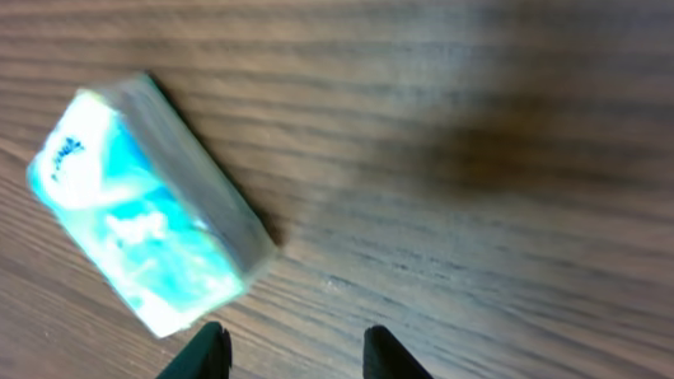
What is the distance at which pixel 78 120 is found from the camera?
0.11 metres

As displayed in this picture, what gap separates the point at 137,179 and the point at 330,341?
0.09 meters

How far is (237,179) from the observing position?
0.14 metres

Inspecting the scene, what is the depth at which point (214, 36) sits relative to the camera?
0.12m

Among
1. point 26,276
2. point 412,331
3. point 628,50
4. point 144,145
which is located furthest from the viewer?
point 26,276

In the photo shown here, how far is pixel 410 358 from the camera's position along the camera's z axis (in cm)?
7.6

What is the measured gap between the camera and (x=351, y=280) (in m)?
0.14

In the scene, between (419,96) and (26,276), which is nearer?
(419,96)

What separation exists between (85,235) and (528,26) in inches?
5.33

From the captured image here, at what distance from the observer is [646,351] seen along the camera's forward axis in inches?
4.42

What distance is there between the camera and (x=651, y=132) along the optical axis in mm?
94

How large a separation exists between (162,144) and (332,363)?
9.8cm

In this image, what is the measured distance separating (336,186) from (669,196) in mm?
79

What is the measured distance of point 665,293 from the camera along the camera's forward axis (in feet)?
0.35

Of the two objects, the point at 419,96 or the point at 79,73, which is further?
the point at 79,73

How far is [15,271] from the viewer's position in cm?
20.8

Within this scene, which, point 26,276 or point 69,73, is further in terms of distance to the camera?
point 26,276

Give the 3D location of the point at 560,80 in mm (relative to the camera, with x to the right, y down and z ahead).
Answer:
(50, -24, 96)

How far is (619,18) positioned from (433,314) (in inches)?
3.51

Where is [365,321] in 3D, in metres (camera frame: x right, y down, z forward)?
(0.009, 0.044, 0.140)

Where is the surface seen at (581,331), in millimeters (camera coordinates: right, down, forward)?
(66, 39, 116)

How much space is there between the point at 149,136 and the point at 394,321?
0.10 metres

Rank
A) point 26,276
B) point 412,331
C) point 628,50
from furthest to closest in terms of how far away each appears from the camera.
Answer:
point 26,276 > point 412,331 > point 628,50
